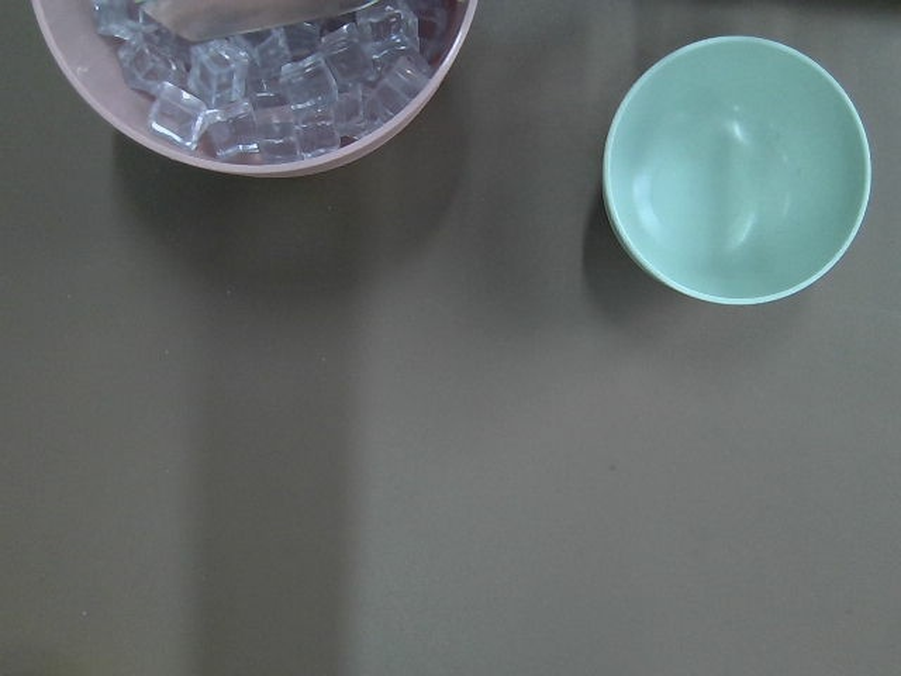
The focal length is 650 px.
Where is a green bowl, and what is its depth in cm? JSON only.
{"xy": [736, 154], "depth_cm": 37.3}
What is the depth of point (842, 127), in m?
0.333
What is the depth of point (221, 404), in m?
0.374
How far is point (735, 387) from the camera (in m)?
0.382
